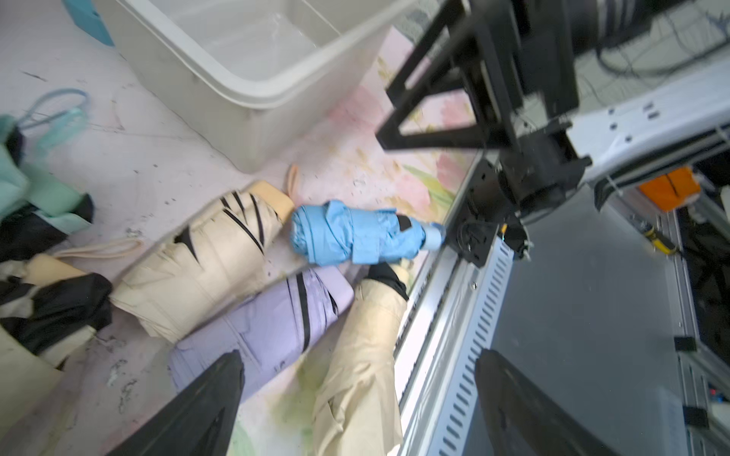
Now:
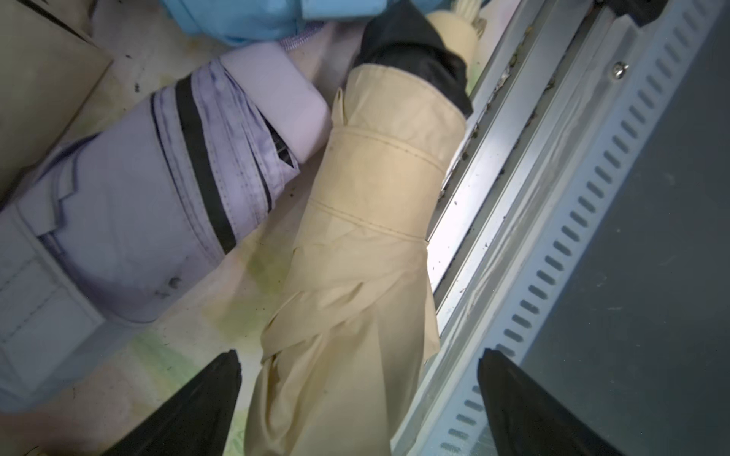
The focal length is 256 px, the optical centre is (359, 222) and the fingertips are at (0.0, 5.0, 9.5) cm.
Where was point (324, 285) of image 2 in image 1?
[354, 364]
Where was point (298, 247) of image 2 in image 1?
[339, 350]
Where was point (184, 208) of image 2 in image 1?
[296, 327]
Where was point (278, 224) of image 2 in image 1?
[317, 346]
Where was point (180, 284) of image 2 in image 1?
[283, 365]
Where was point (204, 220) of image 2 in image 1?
[302, 334]
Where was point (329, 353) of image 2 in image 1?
[357, 394]
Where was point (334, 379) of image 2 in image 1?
[361, 402]
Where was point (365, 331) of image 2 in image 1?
[371, 384]
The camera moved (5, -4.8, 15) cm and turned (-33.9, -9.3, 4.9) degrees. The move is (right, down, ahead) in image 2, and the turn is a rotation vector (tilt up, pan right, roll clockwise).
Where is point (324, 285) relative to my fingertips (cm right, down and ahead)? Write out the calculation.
Same point in image 1: (354, 364)
Lens distortion: small, but non-square pixels can throw off triangulation
Estimated depth ≈ 8.9 cm
Right of the camera = (x - centre x) * depth / focal length = (324 - 359) * 8.9 / 256 = -1.2 cm
Down from the camera = (y - centre y) * depth / focal length = (285 - 222) * 8.9 / 256 = 2.2 cm
From the fingertips = (right, down, depth) - fingertips = (-1.2, 2.2, 8.9) - (0.0, 5.0, 9.5) = (-1.2, -2.8, -0.6) cm
If I closed now, would that point be between the fingertips? no
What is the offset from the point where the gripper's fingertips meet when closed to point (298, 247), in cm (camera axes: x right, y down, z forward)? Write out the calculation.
Same point in image 1: (339, 350)
Lens distortion: small
Corrected for the turn = (339, 350) rotated by (33.9, 9.3, -4.9) degrees = (385, 188)
Shift in x = 385 - 298 = 87 px
Pixels from centre = 385 - 359 = 26 px
Depth = (focal length * move right - pixels from centre * move ahead) / shift = (256 * 5 - 26 * 15) / 87 = (1280 - 390) / 87 = 890 / 87 = 10.2 cm
Right of the camera = (x - centre x) * depth / focal length = (298 - 359) * 10.2 / 256 = -2.4 cm
Down from the camera = (y - centre y) * depth / focal length = (247 - 222) * 10.2 / 256 = 1.0 cm
From the fingertips = (right, down, depth) - fingertips = (-2.4, 1.0, 10.2) - (0.0, 5.0, 9.5) = (-2.4, -4.0, 0.7) cm
If I closed now, would that point be between the fingertips? no
